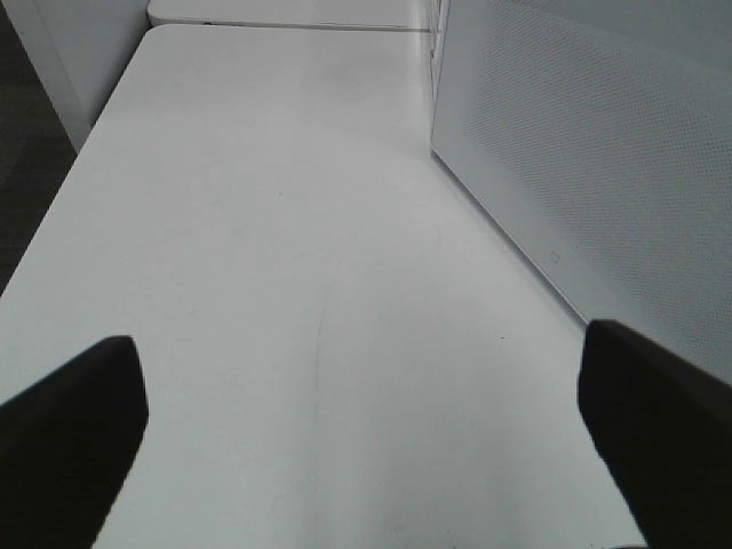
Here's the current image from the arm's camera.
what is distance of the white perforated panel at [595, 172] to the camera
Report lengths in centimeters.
35.1 centimetres.

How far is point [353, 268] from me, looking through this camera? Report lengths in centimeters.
45.5 centimetres.

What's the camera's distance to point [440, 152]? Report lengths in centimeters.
52.7 centimetres.

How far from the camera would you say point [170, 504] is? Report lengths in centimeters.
33.5 centimetres.

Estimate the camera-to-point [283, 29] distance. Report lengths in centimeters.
70.5 centimetres.

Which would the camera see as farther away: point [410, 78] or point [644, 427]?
Point [410, 78].

